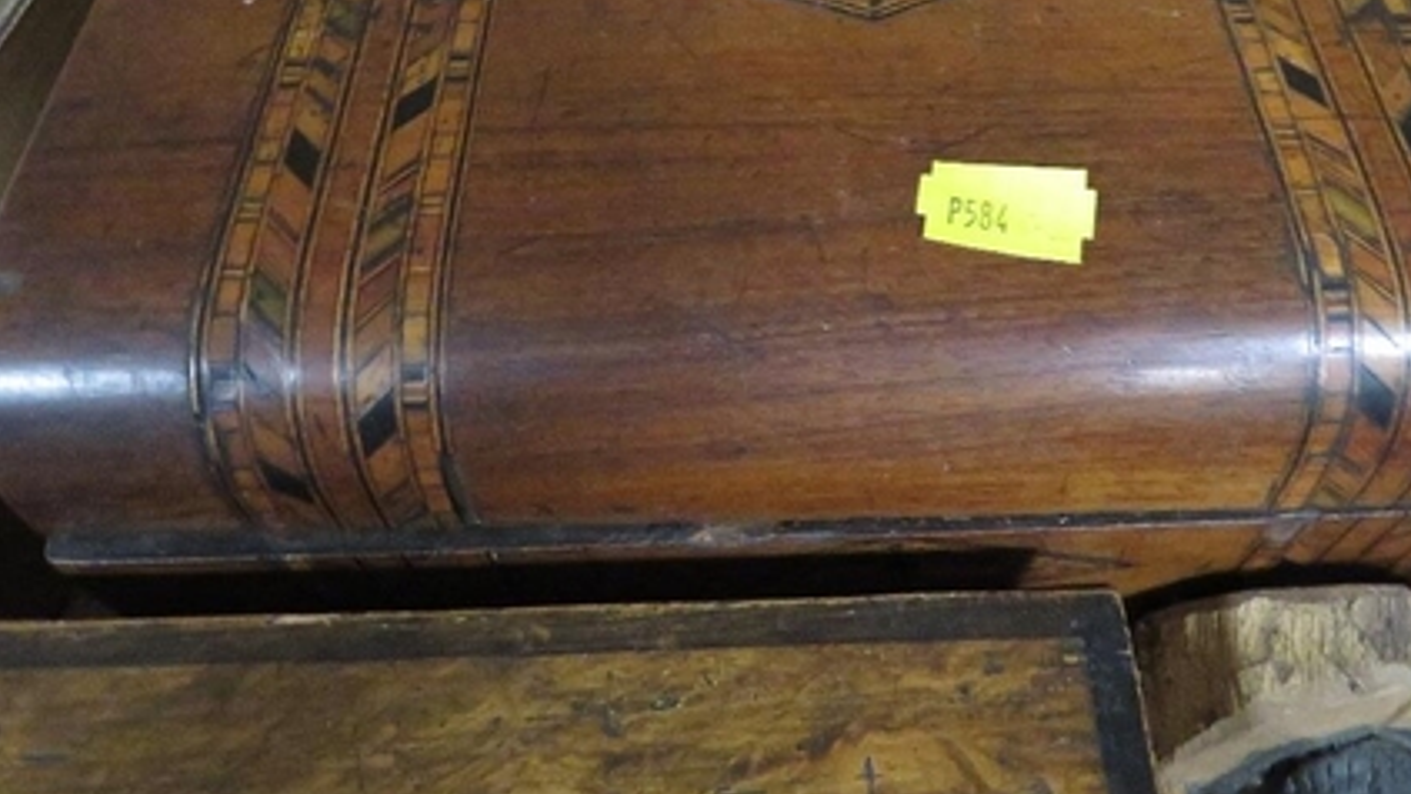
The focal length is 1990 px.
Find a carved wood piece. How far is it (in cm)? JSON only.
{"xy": [1332, 702], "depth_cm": 30.5}
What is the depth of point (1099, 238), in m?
0.285
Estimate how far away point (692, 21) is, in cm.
31.0
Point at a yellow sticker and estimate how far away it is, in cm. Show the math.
Pixel: (1009, 208)
Opposite edges: (918, 198), (1095, 221)
Size in the image = sqrt((1095 - 918)^2 + (221 - 198)^2) = 178 px
Actual size ≈ 2.6 cm
Distance = focal length * actual size / size in the image = 1990 * 2.6 / 178 = 29.1 cm
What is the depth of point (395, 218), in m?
0.289
